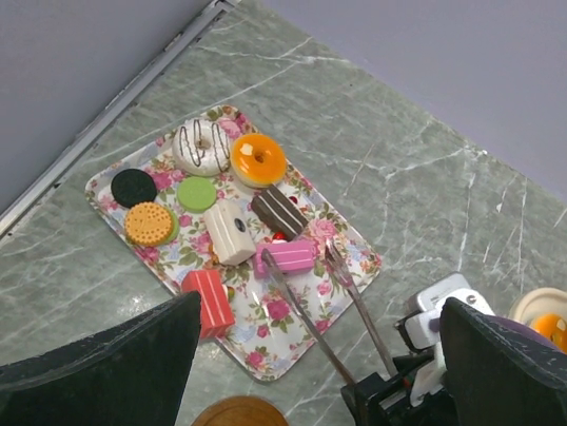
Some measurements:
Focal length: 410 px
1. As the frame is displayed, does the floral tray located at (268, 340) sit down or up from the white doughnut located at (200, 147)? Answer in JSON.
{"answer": "down"}
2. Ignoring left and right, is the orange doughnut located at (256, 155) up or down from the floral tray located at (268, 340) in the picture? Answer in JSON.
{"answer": "up"}
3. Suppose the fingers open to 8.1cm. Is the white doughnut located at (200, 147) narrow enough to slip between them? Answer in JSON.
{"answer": true}
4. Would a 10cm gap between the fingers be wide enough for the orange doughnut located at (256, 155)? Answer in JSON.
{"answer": true}
